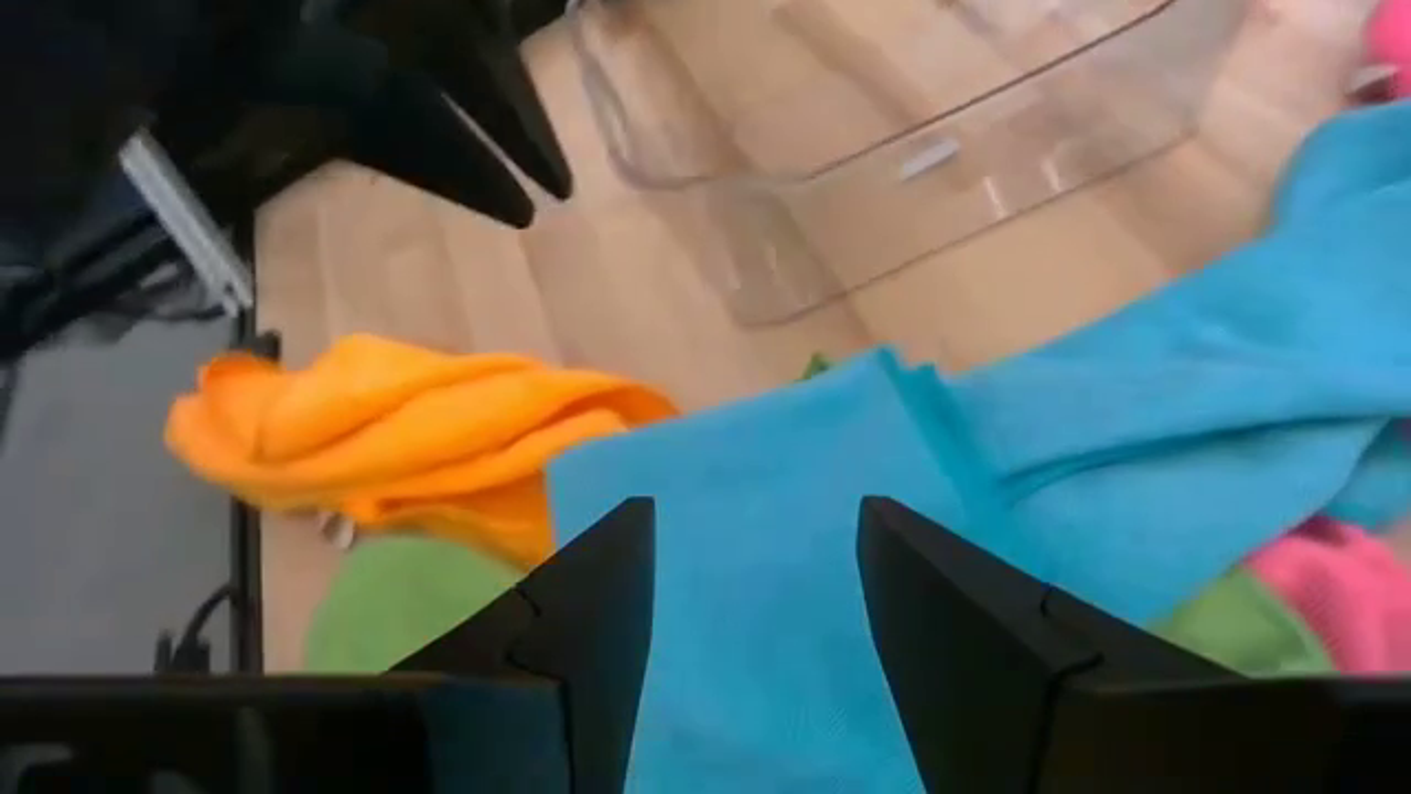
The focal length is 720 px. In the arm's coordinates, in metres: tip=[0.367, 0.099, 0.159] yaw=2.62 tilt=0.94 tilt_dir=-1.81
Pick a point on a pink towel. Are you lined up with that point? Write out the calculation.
Pink towel: pixel (1334, 572)
Spot straight below the gripper: (904, 688)
Gap right in the picture ≈ 0.120 m
Gap up in the picture ≈ 0.017 m
Picture right, in the arm's axes = (cos(yaw), sin(yaw)) = (cos(2.62), sin(2.62)) = (-0.867, 0.498)
Picture up, in the arm's axes = (-sin(yaw), cos(yaw)) = (-0.498, -0.867)
Move = gap right * picture right + gap up * picture up = 0.120 * (-0.867, 0.498) + 0.017 * (-0.498, -0.867) = (-0.113, 0.045) m
Goal = tip + move = (0.367, 0.099) + (-0.113, 0.045) = (0.254, 0.144) m
Length of the move = sqrt((-0.113)^2 + 0.045^2) = 0.122 m
Lined up (within 0.02 m)? 0.122 >= 0.02, so no
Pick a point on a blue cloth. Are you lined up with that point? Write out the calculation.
Blue cloth: pixel (1125, 455)
Spot straight below the gripper: (904, 688)
Gap right in the picture ≈ 0.080 m
Gap up in the picture ≈ 0.057 m
Picture right, in the arm's axes = (cos(yaw), sin(yaw)) = (cos(2.62), sin(2.62)) = (-0.867, 0.498)
Picture up, in the arm's axes = (-sin(yaw), cos(yaw)) = (-0.498, -0.867)
Move = gap right * picture right + gap up * picture up = 0.080 * (-0.867, 0.498) + 0.057 * (-0.498, -0.867) = (-0.098, -0.010) m
Goal = tip + move = (0.367, 0.099) + (-0.098, -0.010) = (0.269, 0.089) m
Length of the move = sqrt((-0.098)^2 + (-0.010)^2) = 0.099 m
Lined up (within 0.02 m)? 0.099 >= 0.02, so no
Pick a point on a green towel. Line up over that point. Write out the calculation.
Green towel: pixel (413, 583)
Spot straight below the gripper: (904, 688)
Gap right in the picture ≈ -0.164 m
Gap up in the picture ≈ 0.036 m
Picture right, in the arm's axes = (cos(yaw), sin(yaw)) = (cos(2.62), sin(2.62)) = (-0.867, 0.498)
Picture up, in the arm's axes = (-sin(yaw), cos(yaw)) = (-0.498, -0.867)
Move = gap right * picture right + gap up * picture up = -0.164 * (-0.867, 0.498) + 0.036 * (-0.498, -0.867) = (0.124, -0.113) m
Goal = tip + move = (0.367, 0.099) + (0.124, -0.113) = (0.491, -0.014) m
Length of the move = sqrt(0.124^2 + (-0.113)^2) = 0.168 m
Lined up already (within 0.02 m)? 0.168 >= 0.02, so no
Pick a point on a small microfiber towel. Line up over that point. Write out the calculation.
Small microfiber towel: pixel (400, 437)
Spot straight below the gripper: (904, 688)
Gap right in the picture ≈ -0.210 m
Gap up in the picture ≈ 0.117 m
Picture right, in the arm's axes = (cos(yaw), sin(yaw)) = (cos(2.62), sin(2.62)) = (-0.867, 0.498)
Picture up, in the arm's axes = (-sin(yaw), cos(yaw)) = (-0.498, -0.867)
Move = gap right * picture right + gap up * picture up = -0.210 * (-0.867, 0.498) + 0.117 * (-0.498, -0.867) = (0.124, -0.206) m
Goal = tip + move = (0.367, 0.099) + (0.124, -0.206) = (0.491, -0.107) m
Length of the move = sqrt(0.124^2 + (-0.206)^2) = 0.240 m
Lined up already (within 0.02 m)? 0.240 >= 0.02, so no
